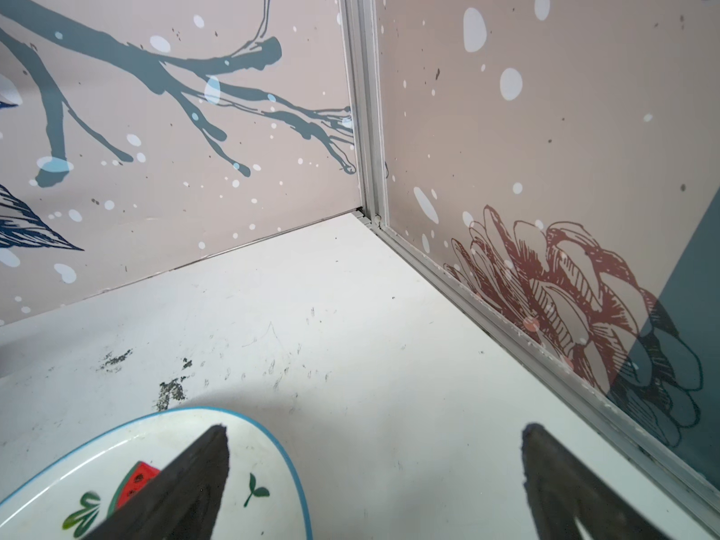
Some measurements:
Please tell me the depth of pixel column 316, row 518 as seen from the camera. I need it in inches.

7.8

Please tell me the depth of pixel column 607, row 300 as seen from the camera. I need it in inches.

9.4

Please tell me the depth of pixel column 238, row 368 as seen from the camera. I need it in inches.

11.7

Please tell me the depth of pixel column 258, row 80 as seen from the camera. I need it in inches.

16.7

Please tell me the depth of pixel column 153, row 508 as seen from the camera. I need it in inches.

2.6

